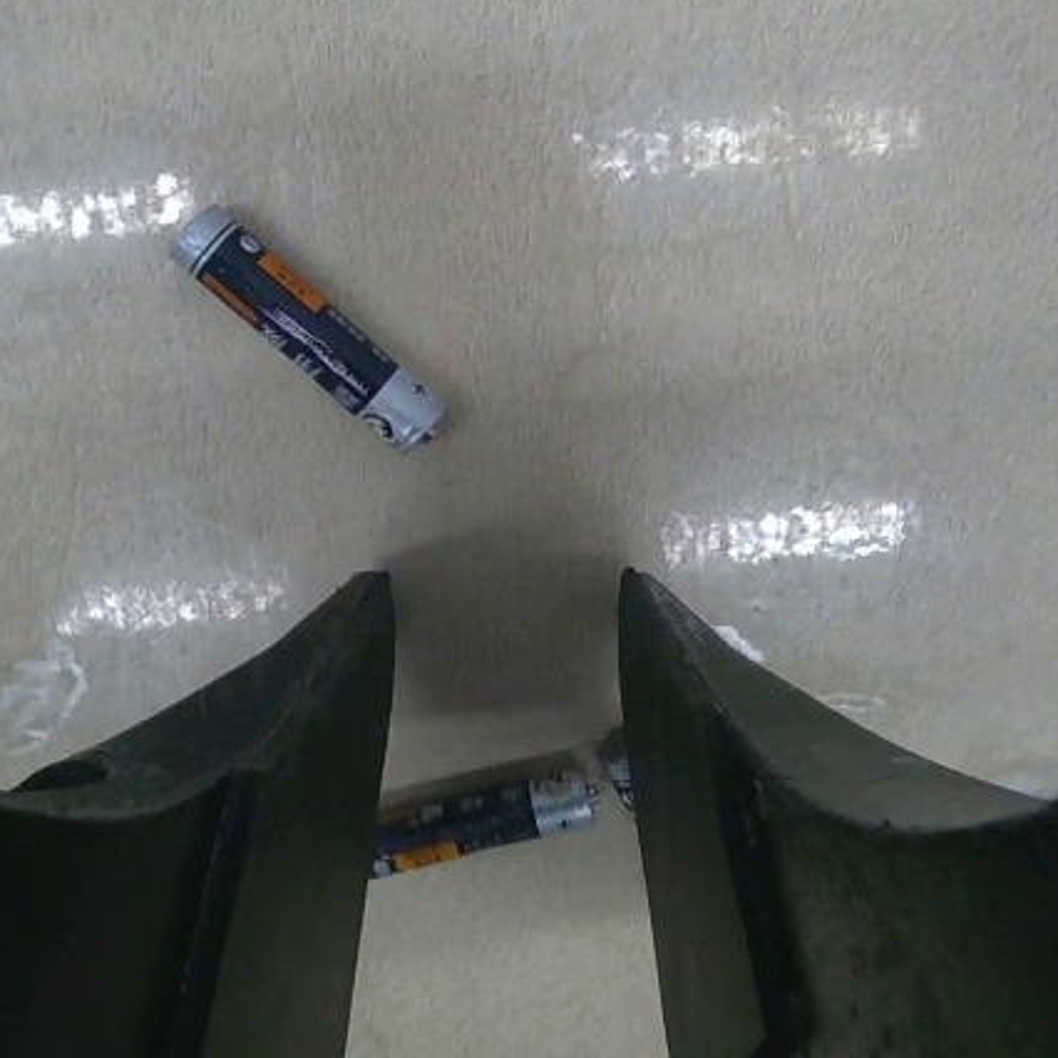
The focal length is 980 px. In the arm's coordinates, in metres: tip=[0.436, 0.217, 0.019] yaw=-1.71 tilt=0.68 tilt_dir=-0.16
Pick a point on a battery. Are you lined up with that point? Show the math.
Battery: at (219, 252)
Spot straight below the gripper: (502, 588)
Error right in the image ≈ -0.037 m
Error up in the image ≈ 0.051 m
Image right, in the arm's axes = (cos(yaw), sin(yaw)) = (cos(-1.71), sin(-1.71)) = (-0.139, -0.990)
Image up, in the arm's axes = (-sin(yaw), cos(yaw)) = (0.990, -0.139)
Move = error right · image right + error up · image up = -0.037 · (-0.139, -0.990) + 0.051 · (0.990, -0.139) = (0.056, 0.030) m
New position = tip + move = (0.436, 0.217) + (0.056, 0.030) = (0.492, 0.247) m
Distance to move = √(0.056² + 0.030²) = 0.064 m
Lined up (within 0.02 m)? 0.064 ≥ 0.02, so no
